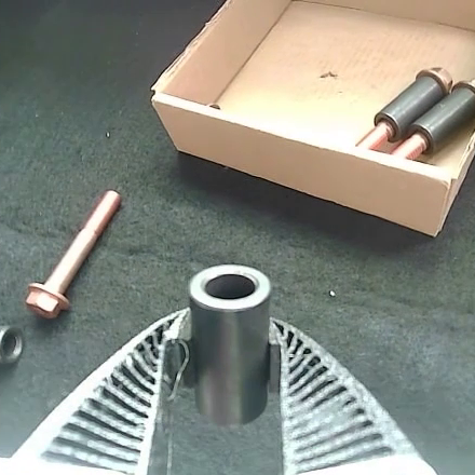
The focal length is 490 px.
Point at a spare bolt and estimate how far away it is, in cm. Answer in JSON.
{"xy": [75, 253], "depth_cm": 25.5}
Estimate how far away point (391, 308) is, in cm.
22.0
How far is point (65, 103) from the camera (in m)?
0.345
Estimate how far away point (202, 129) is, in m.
0.262
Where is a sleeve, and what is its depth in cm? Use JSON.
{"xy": [231, 362], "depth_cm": 11.4}
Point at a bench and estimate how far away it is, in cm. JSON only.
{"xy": [7, 107], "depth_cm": 35.5}
